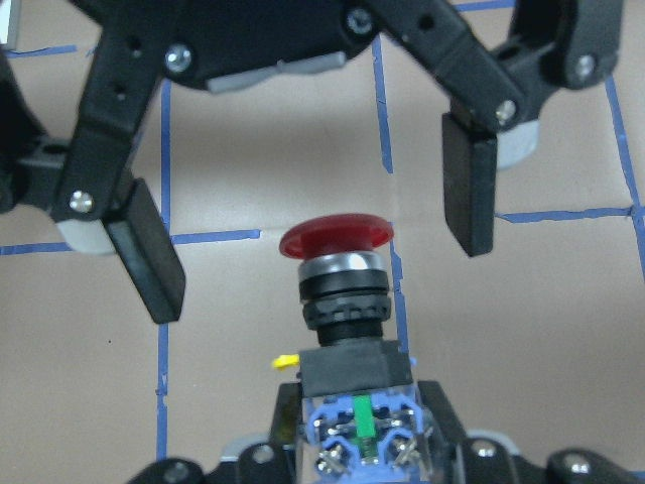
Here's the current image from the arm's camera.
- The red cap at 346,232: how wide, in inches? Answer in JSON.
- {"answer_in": 0.5}
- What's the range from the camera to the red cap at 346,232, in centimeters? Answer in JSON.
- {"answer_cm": 15.9}
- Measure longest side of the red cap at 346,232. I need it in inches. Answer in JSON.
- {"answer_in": 1.5}
